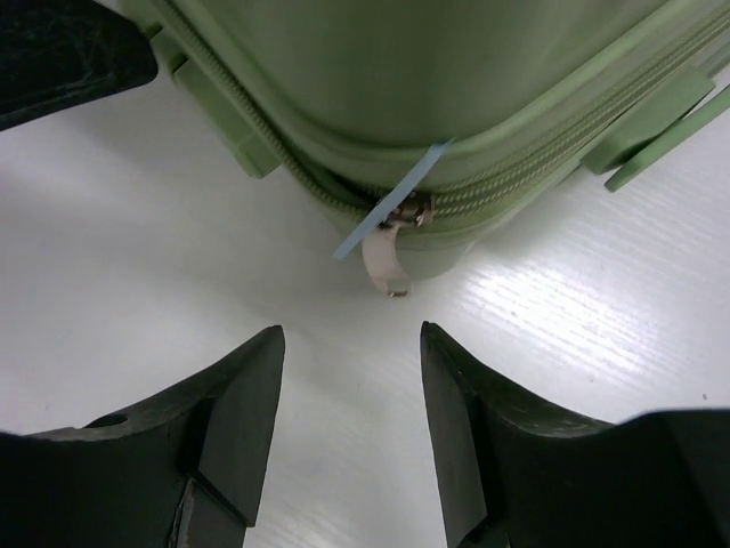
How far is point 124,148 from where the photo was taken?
253 millimetres

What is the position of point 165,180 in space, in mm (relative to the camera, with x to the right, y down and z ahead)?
(-110, -52, 247)

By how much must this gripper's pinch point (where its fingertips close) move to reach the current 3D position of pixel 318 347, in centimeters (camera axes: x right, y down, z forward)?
(-1.6, 1.9, 7.4)

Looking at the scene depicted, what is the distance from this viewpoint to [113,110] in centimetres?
25.9

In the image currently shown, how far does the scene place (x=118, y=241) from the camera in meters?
0.240

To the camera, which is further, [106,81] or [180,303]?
[180,303]

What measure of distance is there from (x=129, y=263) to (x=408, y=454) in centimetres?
17.8

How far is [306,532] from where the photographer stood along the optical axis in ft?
0.667

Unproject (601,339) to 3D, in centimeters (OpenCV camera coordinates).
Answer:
(12.2, 3.4, 21.8)

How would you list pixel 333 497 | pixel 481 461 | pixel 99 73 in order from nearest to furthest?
pixel 481 461, pixel 99 73, pixel 333 497

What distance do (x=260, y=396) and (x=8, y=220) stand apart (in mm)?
227

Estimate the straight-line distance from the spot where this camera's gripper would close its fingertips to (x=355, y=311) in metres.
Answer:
0.077

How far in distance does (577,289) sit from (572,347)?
3.0 centimetres

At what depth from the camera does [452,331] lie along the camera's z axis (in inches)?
8.72

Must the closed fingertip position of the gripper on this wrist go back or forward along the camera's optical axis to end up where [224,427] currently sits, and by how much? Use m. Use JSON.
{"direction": "back", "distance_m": 0.065}

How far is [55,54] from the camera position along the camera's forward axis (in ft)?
0.348

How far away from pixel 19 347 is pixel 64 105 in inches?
7.06

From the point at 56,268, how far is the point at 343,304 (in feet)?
0.522

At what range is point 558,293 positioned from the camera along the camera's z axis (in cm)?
22.3

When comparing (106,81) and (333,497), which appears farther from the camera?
(333,497)

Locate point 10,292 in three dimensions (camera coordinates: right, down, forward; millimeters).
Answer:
(-190, 11, 236)

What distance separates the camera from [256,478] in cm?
10.7

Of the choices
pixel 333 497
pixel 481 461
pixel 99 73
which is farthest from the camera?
pixel 333 497

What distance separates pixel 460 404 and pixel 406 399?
0.139 metres

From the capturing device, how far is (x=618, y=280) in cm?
22.4

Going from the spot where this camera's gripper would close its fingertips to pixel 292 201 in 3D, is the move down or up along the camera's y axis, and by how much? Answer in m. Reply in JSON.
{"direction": "up", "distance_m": 0.058}
